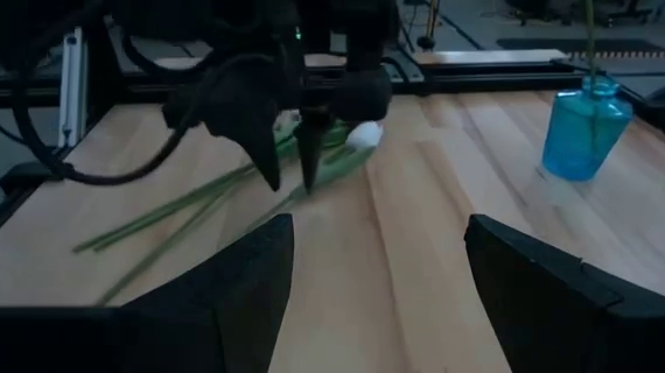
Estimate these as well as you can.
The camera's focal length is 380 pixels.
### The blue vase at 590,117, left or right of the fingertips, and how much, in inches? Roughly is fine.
right by 9

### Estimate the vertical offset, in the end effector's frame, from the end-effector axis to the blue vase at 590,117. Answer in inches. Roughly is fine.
down by 1

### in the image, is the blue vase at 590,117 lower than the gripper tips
no

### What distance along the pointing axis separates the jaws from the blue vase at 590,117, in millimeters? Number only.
260

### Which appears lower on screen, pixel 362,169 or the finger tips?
the finger tips

